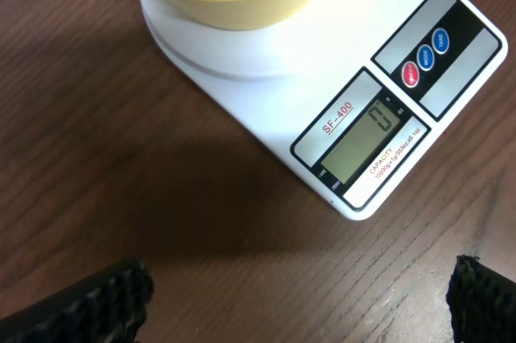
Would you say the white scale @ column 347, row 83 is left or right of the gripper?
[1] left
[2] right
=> [2]
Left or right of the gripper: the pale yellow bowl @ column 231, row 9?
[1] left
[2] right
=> [1]
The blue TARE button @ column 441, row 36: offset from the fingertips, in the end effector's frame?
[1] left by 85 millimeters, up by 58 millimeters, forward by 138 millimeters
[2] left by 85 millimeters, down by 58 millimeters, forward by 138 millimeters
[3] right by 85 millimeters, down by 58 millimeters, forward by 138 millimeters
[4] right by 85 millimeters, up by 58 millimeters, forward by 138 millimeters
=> [4]
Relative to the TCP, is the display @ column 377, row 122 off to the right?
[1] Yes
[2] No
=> [1]
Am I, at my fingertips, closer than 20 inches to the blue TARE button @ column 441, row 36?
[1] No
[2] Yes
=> [2]
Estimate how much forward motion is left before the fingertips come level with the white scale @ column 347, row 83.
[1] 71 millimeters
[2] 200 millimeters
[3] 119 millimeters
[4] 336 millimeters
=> [3]
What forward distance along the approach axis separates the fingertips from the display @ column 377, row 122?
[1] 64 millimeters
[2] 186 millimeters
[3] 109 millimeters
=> [3]
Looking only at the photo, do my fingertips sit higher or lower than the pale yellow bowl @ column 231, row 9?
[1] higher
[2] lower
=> [2]
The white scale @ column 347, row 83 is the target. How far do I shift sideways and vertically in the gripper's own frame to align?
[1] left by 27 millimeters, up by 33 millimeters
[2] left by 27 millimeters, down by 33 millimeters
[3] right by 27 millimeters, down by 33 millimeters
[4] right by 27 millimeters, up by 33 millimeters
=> [4]
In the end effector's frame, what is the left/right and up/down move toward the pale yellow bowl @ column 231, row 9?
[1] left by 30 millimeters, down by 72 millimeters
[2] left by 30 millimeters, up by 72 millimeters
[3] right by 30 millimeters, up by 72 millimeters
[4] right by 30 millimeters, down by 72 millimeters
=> [2]
